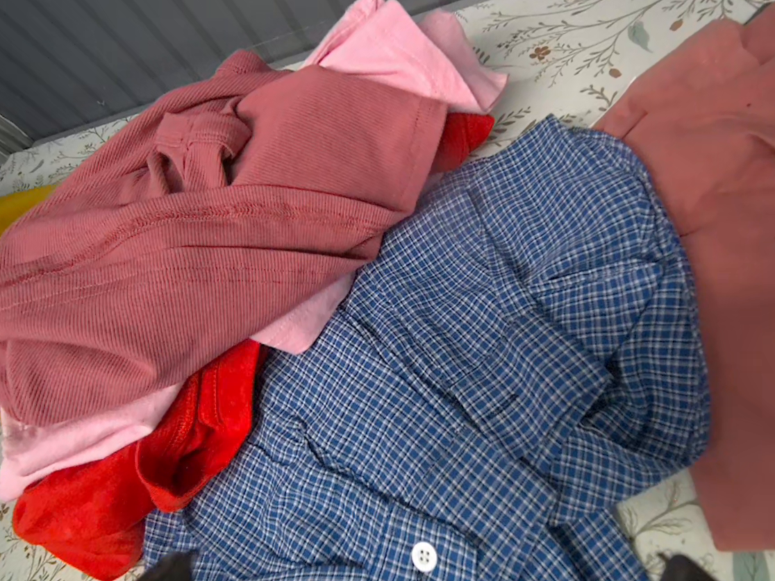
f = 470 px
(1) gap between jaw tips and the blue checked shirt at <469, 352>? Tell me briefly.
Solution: It measures 6.6 in.
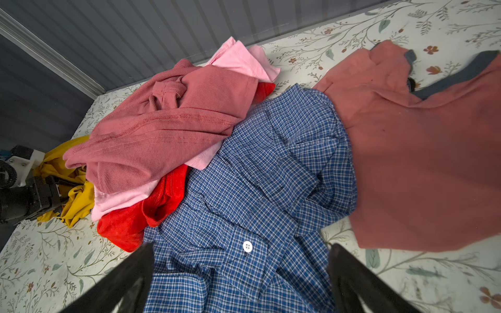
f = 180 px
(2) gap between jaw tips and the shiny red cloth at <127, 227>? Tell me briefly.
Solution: It measures 9.8 in.
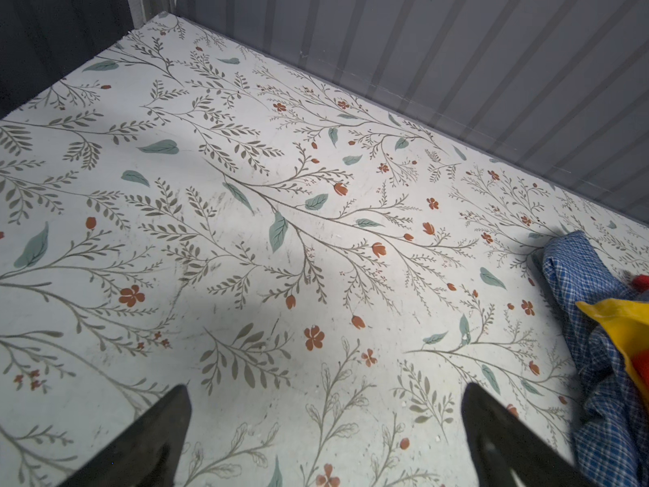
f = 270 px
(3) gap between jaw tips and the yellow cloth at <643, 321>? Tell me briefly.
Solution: It measures 11.7 in.
